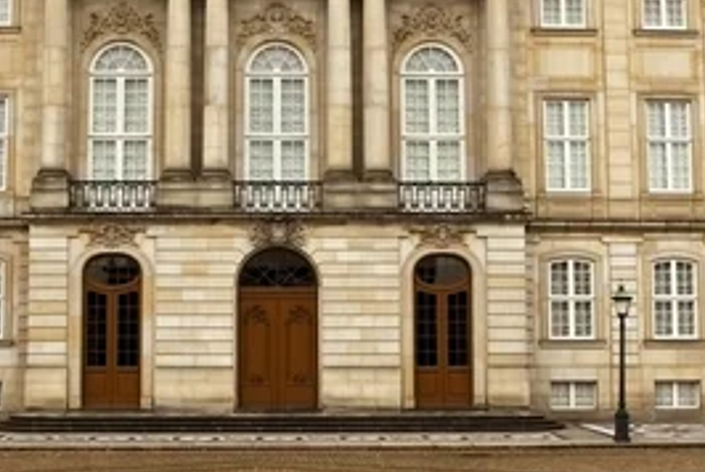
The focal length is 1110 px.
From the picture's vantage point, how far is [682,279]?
117ft

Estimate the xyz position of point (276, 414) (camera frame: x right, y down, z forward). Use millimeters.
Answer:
(-2142, 5053, 31135)

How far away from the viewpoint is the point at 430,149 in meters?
35.1

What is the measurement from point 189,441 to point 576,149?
15986mm

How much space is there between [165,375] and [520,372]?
34.2 feet

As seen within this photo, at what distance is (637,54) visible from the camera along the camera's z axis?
120 feet

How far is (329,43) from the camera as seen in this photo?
112ft

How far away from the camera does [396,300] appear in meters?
32.7

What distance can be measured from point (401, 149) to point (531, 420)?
9.30 metres

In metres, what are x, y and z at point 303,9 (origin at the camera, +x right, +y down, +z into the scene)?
(-1.57, -7.11, 35.13)

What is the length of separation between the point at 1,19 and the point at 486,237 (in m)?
16.8

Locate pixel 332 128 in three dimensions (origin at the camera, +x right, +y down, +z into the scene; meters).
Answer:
(-0.62, -3.22, 33.59)

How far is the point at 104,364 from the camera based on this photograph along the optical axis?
3248 centimetres

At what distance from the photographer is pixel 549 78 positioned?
36004 mm

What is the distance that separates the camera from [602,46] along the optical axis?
36.3 meters

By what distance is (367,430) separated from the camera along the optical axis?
30868 millimetres

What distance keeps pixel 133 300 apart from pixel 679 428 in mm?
16186

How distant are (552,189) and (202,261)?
11401 mm
